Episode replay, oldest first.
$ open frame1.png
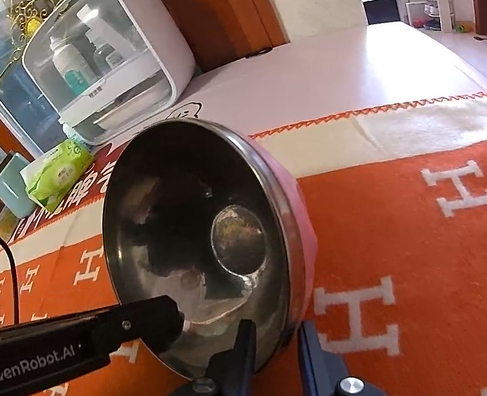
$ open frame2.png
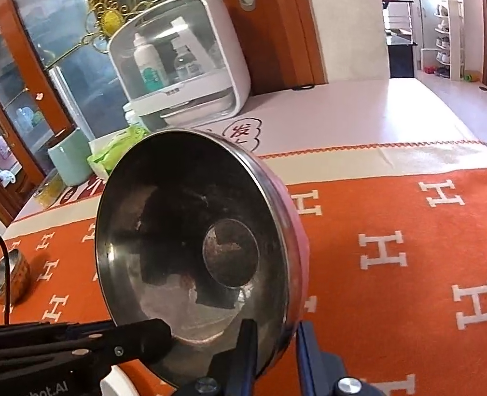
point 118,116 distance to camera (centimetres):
84
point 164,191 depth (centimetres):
16
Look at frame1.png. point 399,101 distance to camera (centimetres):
25
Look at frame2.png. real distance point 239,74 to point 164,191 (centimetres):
51
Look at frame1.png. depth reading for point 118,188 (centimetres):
15
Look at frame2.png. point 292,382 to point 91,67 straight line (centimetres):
91
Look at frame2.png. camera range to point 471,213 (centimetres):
26
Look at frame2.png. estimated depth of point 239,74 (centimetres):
60
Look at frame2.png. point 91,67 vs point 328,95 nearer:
point 328,95
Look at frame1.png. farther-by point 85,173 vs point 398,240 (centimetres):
33
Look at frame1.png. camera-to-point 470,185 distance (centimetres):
16
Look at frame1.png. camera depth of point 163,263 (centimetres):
17
